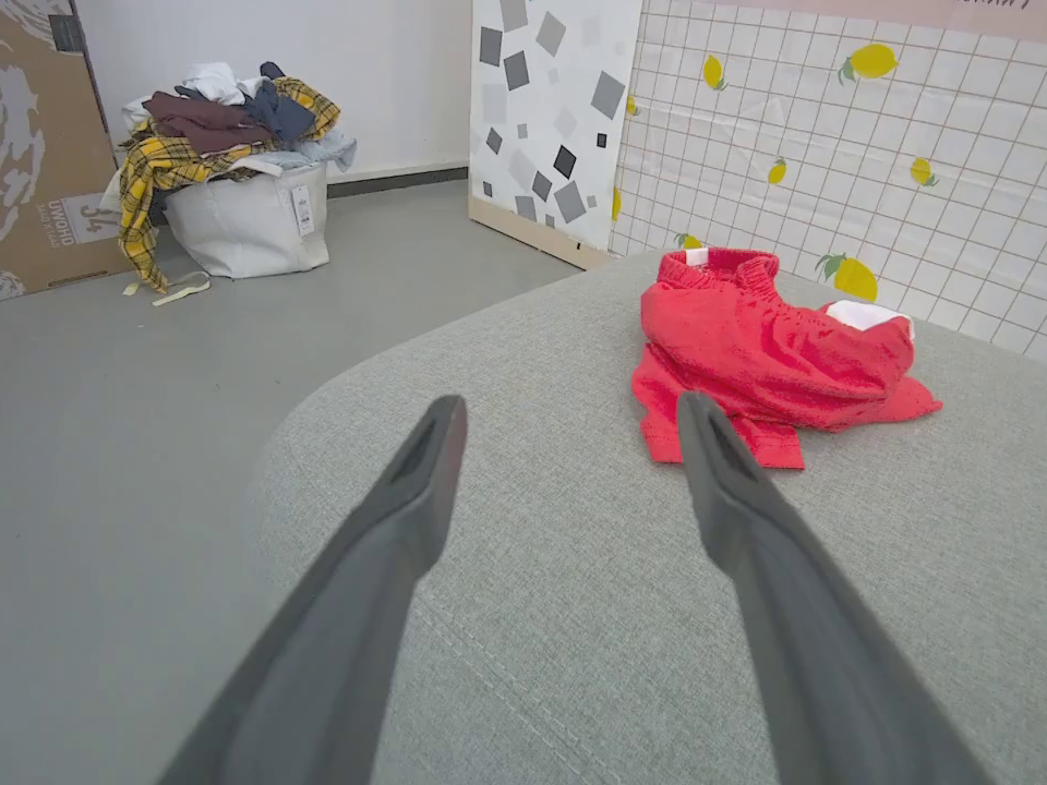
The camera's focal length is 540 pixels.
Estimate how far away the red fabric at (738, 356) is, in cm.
29.2
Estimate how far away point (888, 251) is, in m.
0.88
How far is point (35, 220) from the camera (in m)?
1.02
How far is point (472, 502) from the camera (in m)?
0.27
